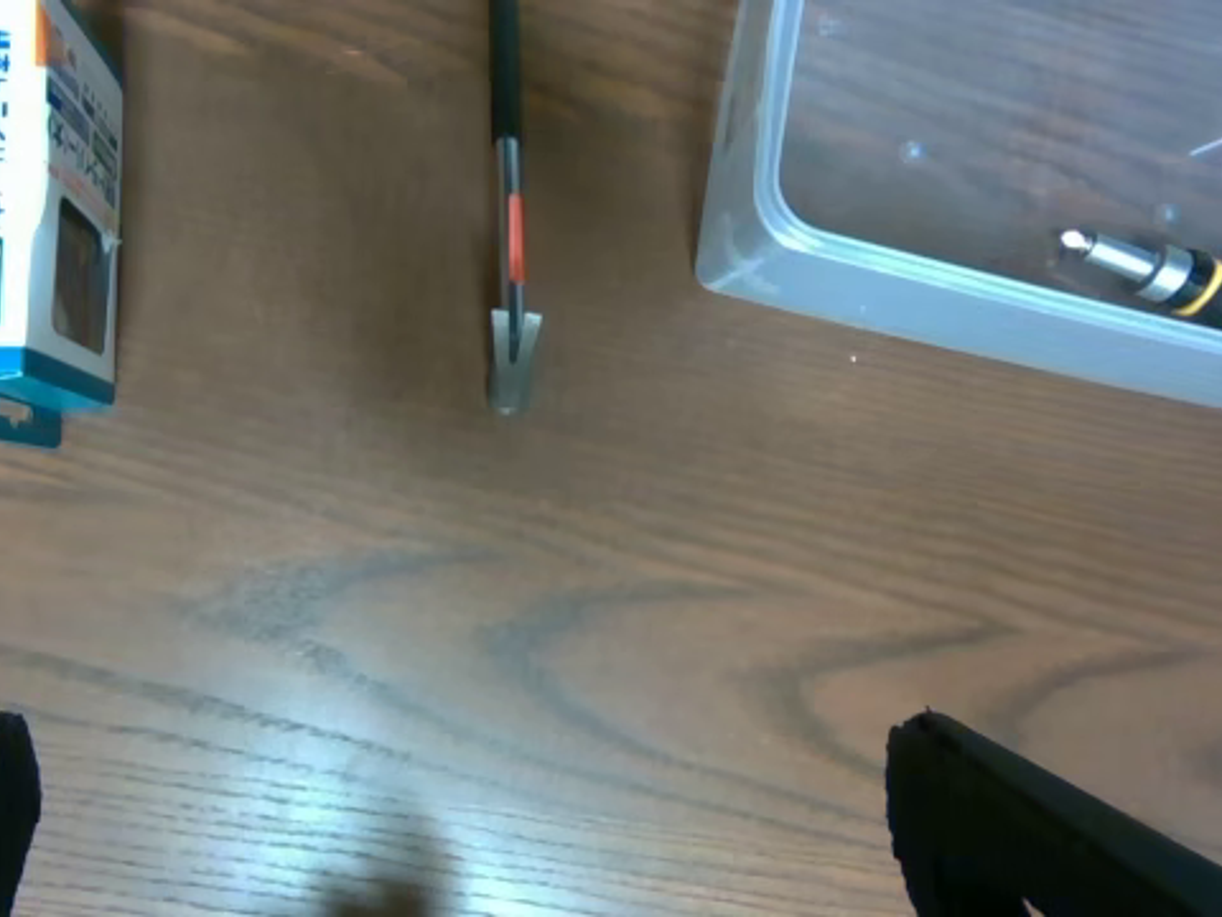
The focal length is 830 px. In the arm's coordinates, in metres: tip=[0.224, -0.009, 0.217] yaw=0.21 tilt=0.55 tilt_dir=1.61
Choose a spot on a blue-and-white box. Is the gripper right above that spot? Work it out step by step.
Blue-and-white box: pixel (39, 98)
Where the gripper would land: (431, 596)
Gap right in the picture ≈ -0.123 m
Gap up in the picture ≈ 0.155 m
Picture right, in the arm's axes = (cos(yaw), sin(yaw)) = (cos(0.21), sin(0.21)) = (0.978, 0.208)
Picture up, in the arm's axes = (-sin(yaw), cos(yaw)) = (-0.208, 0.978)
Move = gap right × picture right + gap up × picture up = -0.123 × (0.978, 0.208) + 0.155 × (-0.208, 0.978) = (-0.153, 0.126) m
New position = tip + move = (0.224, -0.009) + (-0.153, 0.126) = (0.071, 0.117) m
Length of the move = √((-0.153)² + 0.126²) = 0.198 m
Lined up (within 0.02 m)? 0.198 ≥ 0.02, so no
